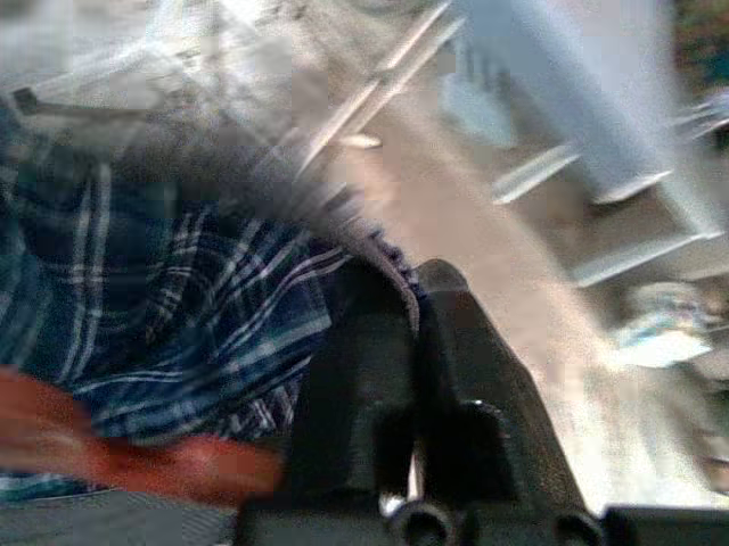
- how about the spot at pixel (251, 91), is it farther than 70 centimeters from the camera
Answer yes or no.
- Yes
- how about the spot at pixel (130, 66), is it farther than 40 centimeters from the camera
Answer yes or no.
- Yes
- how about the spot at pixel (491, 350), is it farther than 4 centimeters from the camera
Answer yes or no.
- Yes
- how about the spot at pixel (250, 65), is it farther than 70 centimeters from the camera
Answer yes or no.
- Yes
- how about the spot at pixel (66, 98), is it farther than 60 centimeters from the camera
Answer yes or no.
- Yes
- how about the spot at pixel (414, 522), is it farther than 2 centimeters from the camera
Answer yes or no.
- Yes
